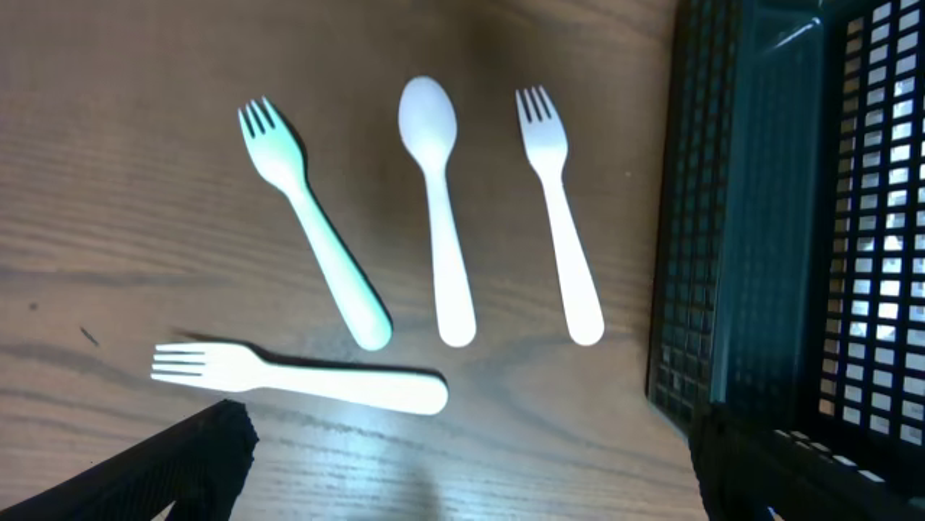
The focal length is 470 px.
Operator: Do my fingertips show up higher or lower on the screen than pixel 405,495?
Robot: higher
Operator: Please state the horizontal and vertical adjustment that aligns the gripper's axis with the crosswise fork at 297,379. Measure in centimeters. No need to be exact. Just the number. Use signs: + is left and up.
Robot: (+10, -11)
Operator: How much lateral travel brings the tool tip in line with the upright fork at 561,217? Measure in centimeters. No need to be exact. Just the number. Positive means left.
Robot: -6
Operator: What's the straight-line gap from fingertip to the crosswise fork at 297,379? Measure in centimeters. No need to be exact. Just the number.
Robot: 20
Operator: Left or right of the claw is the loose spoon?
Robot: left
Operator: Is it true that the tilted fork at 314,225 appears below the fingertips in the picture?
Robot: no
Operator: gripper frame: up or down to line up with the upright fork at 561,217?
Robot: down
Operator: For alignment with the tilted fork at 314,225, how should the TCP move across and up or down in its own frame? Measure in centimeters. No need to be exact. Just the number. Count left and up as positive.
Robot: (+9, -3)
